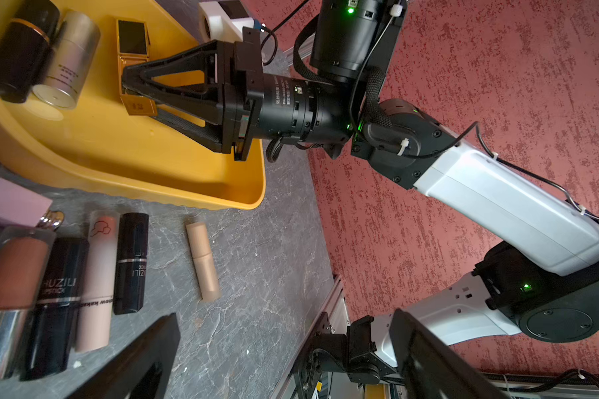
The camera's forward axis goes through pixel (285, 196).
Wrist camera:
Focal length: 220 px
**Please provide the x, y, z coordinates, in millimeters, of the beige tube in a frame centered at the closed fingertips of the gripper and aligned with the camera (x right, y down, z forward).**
(-91, 17, 154)

